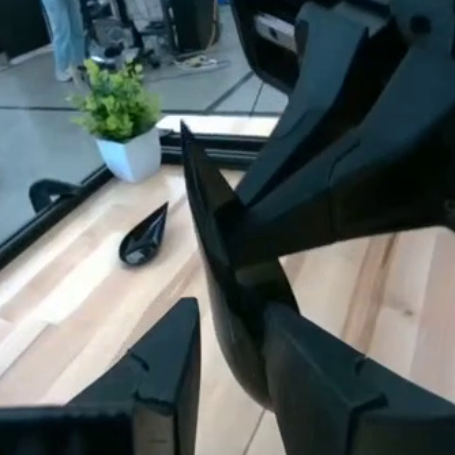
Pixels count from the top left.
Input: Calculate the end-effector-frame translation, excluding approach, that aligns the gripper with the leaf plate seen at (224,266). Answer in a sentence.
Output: The planar move that aligns the end effector with the leaf plate seen at (224,266) is 0.2 cm to the left and 0.6 cm up.
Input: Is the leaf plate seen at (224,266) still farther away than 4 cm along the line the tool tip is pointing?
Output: no
